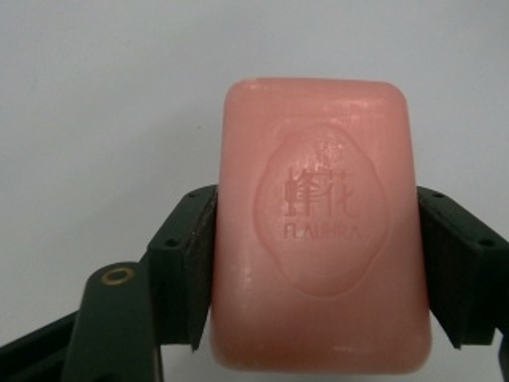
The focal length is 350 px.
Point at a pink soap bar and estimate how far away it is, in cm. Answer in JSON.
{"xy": [320, 311], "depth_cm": 7.7}
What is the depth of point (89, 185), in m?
0.146
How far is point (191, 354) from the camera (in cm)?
12.0
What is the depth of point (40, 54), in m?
0.166
